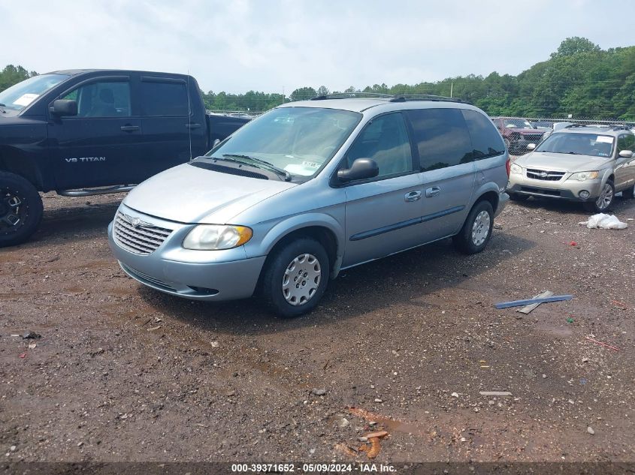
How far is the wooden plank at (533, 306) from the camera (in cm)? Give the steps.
Endpoints: (521, 313), (550, 291)
True size ≈ 35.6 cm
Apparent size = √((550 - 521)² + (313 - 291)²) = 36 px
Focal length ≈ 550 px
Distance = focal length × true size / apparent size = 550 × 35.6 / 36 = 543.9 cm
